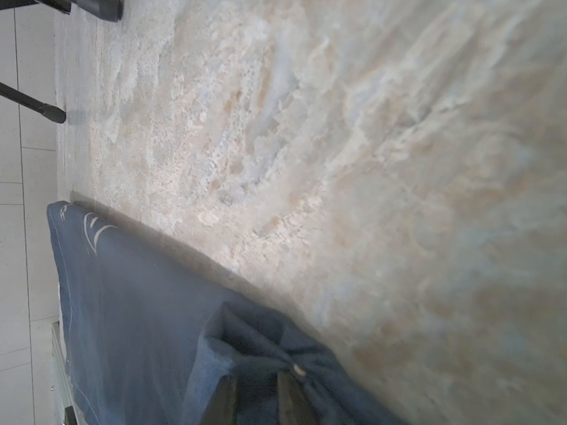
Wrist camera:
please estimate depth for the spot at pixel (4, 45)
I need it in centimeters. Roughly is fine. 45
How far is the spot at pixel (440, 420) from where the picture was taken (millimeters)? 71
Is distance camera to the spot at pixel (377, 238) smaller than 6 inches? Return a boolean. true
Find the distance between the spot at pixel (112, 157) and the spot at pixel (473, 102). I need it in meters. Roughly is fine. 0.27
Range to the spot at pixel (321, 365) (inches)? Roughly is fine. 4
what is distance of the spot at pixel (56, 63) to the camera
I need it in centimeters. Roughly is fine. 42
